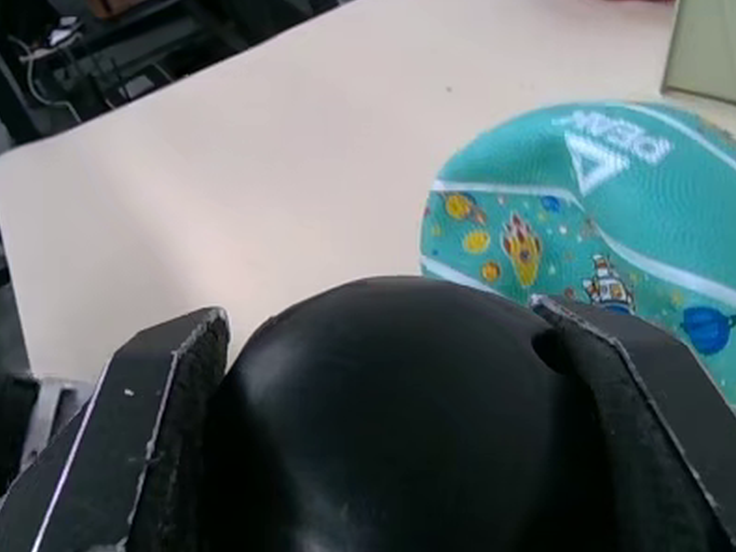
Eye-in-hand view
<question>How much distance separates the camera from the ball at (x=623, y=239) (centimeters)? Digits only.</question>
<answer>29.7</answer>
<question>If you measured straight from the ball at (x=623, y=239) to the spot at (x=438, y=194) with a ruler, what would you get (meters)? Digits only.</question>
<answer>0.101</answer>
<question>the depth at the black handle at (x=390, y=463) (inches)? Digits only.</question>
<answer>2.8</answer>
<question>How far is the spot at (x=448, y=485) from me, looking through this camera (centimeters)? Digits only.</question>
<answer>7.1</answer>
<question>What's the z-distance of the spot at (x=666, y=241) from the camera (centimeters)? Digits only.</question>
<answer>28.4</answer>
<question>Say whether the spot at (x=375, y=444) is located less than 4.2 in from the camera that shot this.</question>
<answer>yep</answer>
